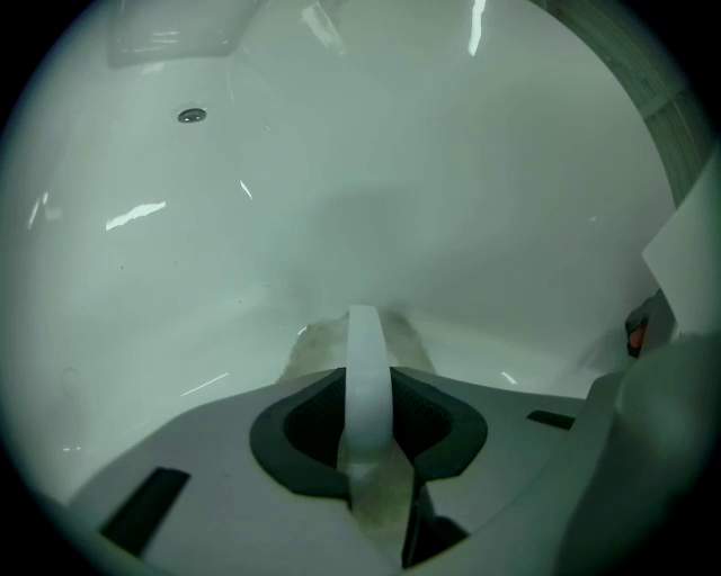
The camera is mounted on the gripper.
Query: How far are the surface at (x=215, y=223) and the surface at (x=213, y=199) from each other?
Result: 4.4 cm.
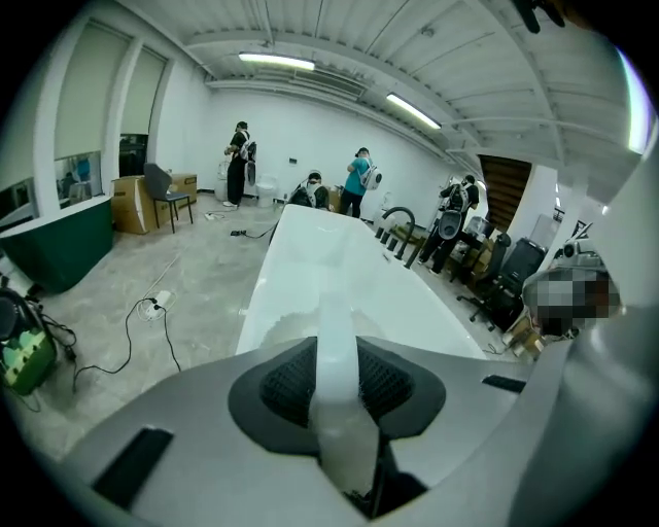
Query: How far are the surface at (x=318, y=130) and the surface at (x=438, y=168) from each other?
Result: 338.0 cm.
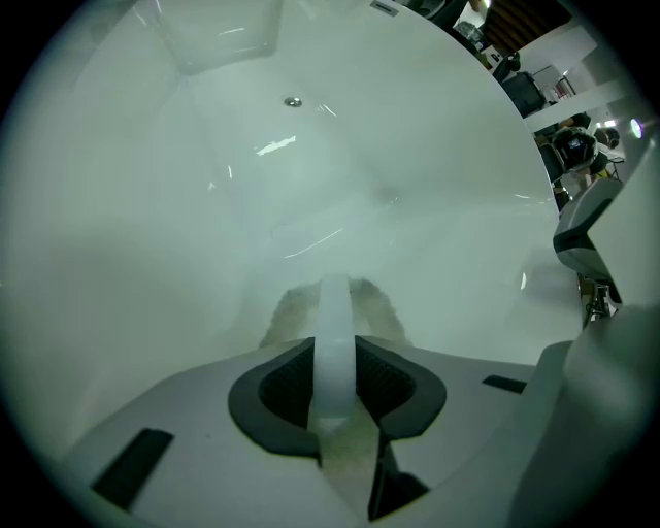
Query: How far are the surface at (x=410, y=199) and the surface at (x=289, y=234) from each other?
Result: 37.9 cm.
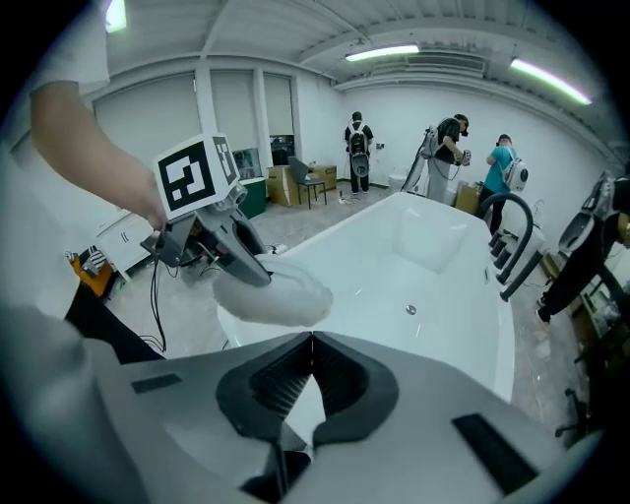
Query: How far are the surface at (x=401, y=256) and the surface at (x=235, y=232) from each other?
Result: 123.3 cm.
